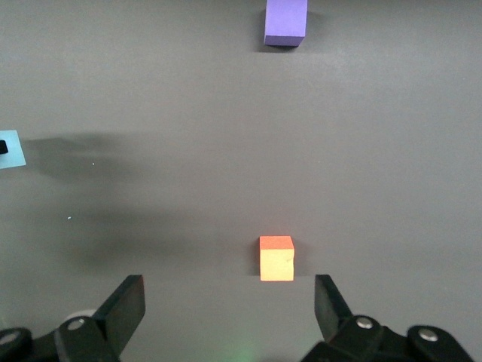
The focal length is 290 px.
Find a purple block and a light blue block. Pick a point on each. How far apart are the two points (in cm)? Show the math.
Purple block: at (285, 26), depth ≈ 45.1 cm
Light blue block: at (13, 158), depth ≈ 42.8 cm
Gap in the image plane ≈ 45.5 cm
Depth gap = 45.1 - 42.8 = 2.3 cm
Straight-line distance = sqrt(gap in the image plane^2 + depth gap^2) = sqrt(45.5^2 + 2.3^2) = 45.6 cm
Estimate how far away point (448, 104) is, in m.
0.52
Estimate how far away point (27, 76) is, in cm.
53.2
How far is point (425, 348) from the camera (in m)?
0.09
